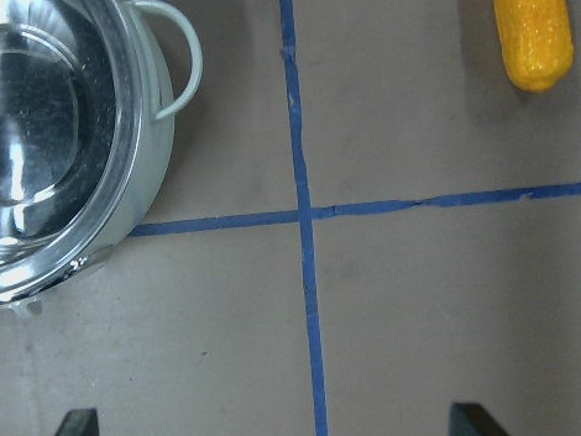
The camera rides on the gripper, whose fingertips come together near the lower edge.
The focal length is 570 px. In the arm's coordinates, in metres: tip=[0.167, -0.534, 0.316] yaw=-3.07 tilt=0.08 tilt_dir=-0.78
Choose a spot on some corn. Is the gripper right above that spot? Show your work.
Corn: pixel (530, 11)
Where the gripper would land: (264, 270)
Offset right in the picture ≈ 0.192 m
Offset up in the picture ≈ 0.192 m
Picture right, in the arm's axes = (cos(yaw), sin(yaw)) = (cos(-3.07), sin(-3.07)) = (-0.997, -0.072)
Picture up, in the arm's axes = (-sin(yaw), cos(yaw)) = (0.072, -0.997)
Move = offset right × picture right + offset up × picture up = 0.192 × (-0.997, -0.072) + 0.192 × (0.072, -0.997) = (-0.178, -0.205) m
Goal = tip + move = (0.167, -0.534) + (-0.178, -0.205) = (-0.011, -0.739) m
Distance to move = √((-0.178)² + (-0.205)²) = 0.271 m
Lined up (within 0.02 m)? 0.271 ≥ 0.02, so no
